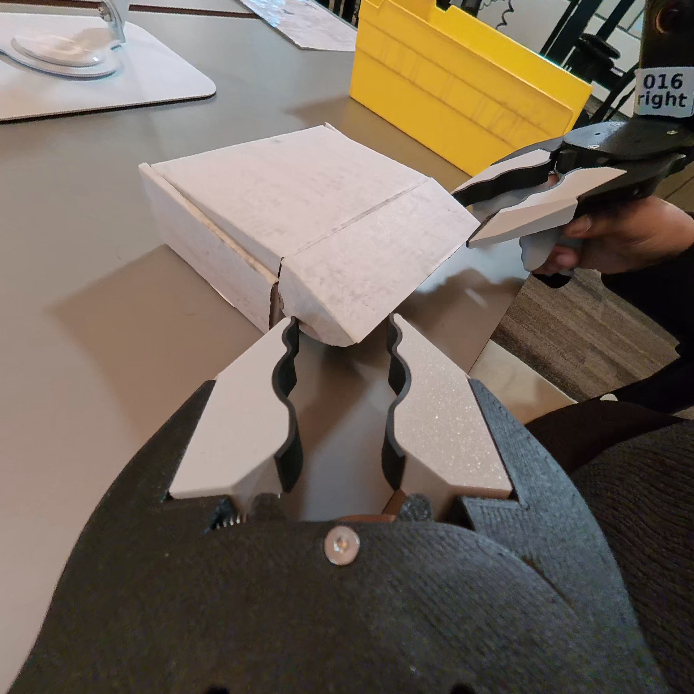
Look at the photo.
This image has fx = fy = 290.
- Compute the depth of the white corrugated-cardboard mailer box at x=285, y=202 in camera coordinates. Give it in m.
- 0.159 m
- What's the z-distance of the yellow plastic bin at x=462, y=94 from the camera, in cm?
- 34.1 cm
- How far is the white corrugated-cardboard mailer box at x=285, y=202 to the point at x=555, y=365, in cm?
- 156.4 cm
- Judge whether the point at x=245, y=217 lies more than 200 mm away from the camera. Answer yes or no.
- no
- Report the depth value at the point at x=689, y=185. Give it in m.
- 2.730 m
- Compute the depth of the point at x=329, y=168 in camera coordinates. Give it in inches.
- 7.5 in
